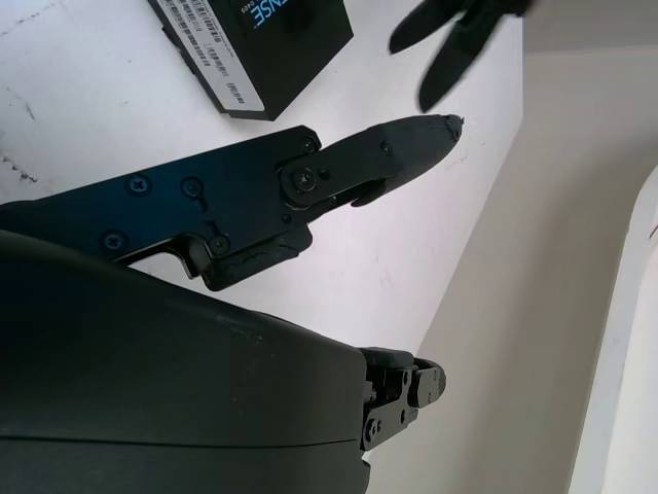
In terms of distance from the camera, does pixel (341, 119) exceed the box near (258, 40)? yep
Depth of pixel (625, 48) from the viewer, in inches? Roughly 42.9 in from the viewpoint.
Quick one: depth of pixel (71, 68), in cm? The depth is 19.5 cm.
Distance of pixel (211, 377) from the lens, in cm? Its depth is about 6.3 cm.
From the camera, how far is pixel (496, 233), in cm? 102.6 cm, roughly.
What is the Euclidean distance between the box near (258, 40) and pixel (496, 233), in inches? Looks like 36.3 in.
